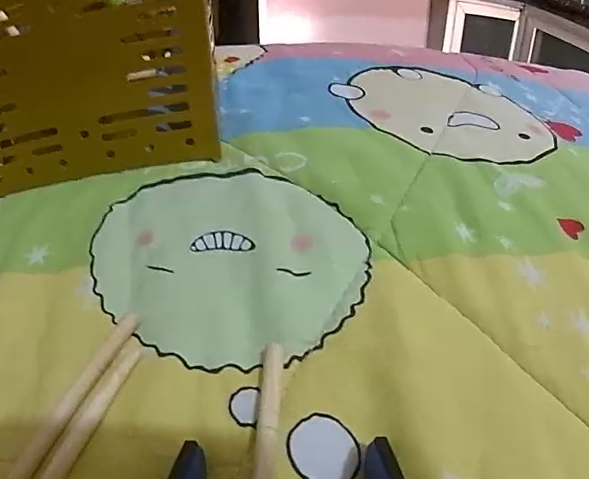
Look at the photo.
Estimate, in the real 3D scene, the distance from the single chopstick at (264,460) to the quilt at (502,306). (in cm) Tell me briefly.
Answer: About 10.1 cm.
Estimate, in the real 3D scene, the distance from the spot at (27,31) to the spot at (146,359). (in cm) Tell me briefly.
Answer: About 17.7 cm.
Estimate, in the real 3D scene, the distance from the spot at (433,12) to the spot at (235,451). (in cm) Tell me briefly.
Answer: About 143.4 cm.
Estimate, in the real 3D scene, the distance from the spot at (75,392) to the spot at (320,34). (in cm) Tell me briefly.
Answer: About 121.5 cm.
How far into the scene is the single chopstick at (264,460), counting from the camera in cm? Tell me briefly.
Answer: Approximately 11.2 cm.
